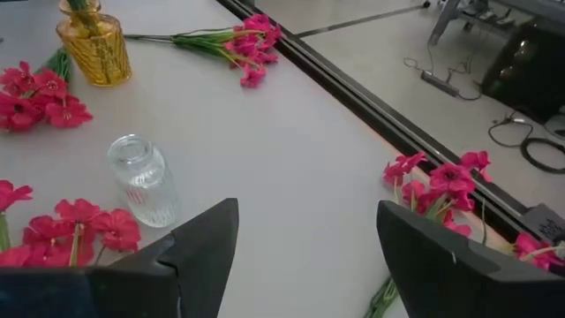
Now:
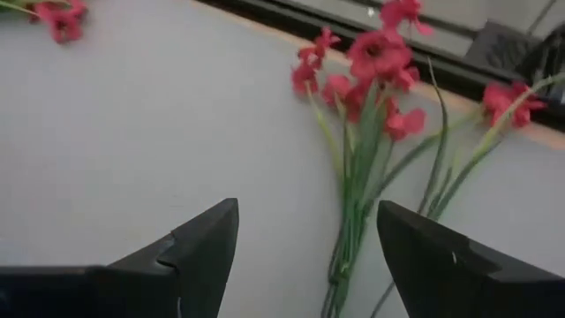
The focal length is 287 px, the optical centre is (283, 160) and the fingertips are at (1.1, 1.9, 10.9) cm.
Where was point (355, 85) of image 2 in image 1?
[427, 192]
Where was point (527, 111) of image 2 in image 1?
[547, 263]
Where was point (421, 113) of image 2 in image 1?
[469, 229]
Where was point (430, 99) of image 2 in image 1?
[477, 226]
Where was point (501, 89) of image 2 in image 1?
[531, 240]
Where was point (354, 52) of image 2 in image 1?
[436, 172]
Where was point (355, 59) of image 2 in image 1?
[435, 176]
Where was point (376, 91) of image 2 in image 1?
[443, 201]
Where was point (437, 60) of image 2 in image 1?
[491, 204]
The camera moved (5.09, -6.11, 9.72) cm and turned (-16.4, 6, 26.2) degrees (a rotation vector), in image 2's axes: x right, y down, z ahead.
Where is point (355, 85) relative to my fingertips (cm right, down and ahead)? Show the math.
In image 1: (427, 192)
Lens distortion: small
Without the rotation = (427, 192) rotated by (16.4, -6, -26.2) degrees = (378, 52)
Shift in y = 52 - 85 = -33 px
Pixels from centre = 52 - 160 = -108 px
Depth = (focal length * move down - pixels from centre * move ahead) / shift = (287 * (-6.11) - (-108) * 9.72) / (-33) = (-1753.57 - (-1049.76)) / (-33) = -703.81 / (-33) = 21.3 cm
Right of the camera = (x - centre x) * depth / focal length = (355 - 283) * 21.3 / 287 = 5.3 cm
Down from the camera = (y - centre y) * depth / focal length = (85 - 160) * 21.3 / 287 = -5.6 cm
Offset = (right, down, depth) - fingertips = (5.3, -5.6, 21.3) - (1.1, 1.9, 10.9) = (4.2, -7.5, 10.4) cm
Between the fingers? no
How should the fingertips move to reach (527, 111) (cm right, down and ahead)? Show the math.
In image 1: (547, 263)
Lens distortion: small
Without the rotation = (547, 263) rotated by (16.4, -6, -26.2) degrees = (495, 67)
Shift in y = 67 - 111 = -44 px
Pixels from centre = 67 - 160 = -93 px
Depth = (focal length * move down - pixels from centre * move ahead) / shift = (287 * (-6.11) - (-93) * 9.72) / (-44) = (-1753.57 - (-903.96)) / (-44) = -849.61 / (-44) = 19.3 cm
Right of the camera: about 16.7 cm
Down from the camera: about -3.3 cm
Offset = (right, down, depth) - fingertips = (16.7, -3.3, 19.3) - (1.1, 1.9, 10.9) = (15.6, -5.2, 8.4) cm
Between the fingers? no
